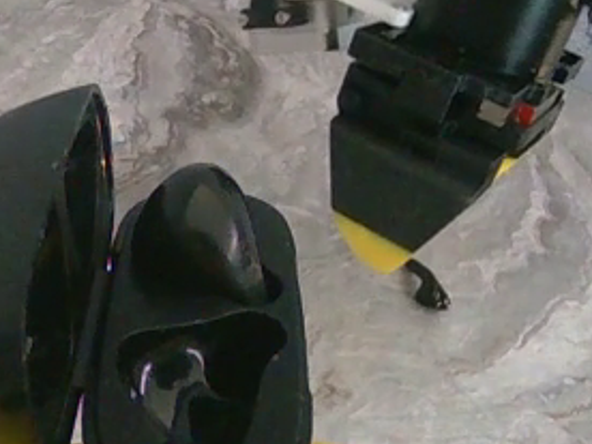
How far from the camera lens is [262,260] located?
9.1cm

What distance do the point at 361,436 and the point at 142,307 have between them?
27.6 cm

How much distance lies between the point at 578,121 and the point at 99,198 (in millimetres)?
552

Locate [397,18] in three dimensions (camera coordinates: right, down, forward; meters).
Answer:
(0.037, -0.076, 0.320)

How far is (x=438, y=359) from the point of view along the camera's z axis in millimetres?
390

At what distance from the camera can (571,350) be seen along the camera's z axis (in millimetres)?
426

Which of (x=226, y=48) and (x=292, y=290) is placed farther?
(x=226, y=48)

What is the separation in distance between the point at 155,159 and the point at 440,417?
0.18 m

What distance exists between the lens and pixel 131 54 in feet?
1.56

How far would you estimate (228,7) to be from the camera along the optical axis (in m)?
0.55

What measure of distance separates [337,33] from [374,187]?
6.9 centimetres

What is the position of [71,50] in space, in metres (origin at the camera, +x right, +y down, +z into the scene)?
(-0.126, -0.096, 0.458)

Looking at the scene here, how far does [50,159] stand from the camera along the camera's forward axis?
2.89 inches

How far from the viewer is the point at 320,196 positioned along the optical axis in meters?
0.44

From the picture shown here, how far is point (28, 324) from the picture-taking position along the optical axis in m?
0.06

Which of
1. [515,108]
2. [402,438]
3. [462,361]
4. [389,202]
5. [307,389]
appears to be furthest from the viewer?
[462,361]

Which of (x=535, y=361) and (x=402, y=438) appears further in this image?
(x=535, y=361)
